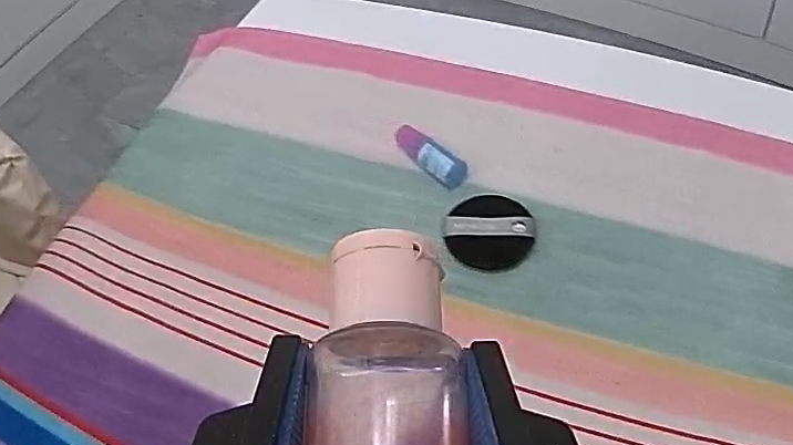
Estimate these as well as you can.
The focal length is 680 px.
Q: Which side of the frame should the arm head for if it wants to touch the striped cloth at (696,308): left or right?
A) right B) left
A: A
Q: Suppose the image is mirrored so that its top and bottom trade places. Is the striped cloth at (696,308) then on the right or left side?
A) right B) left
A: A
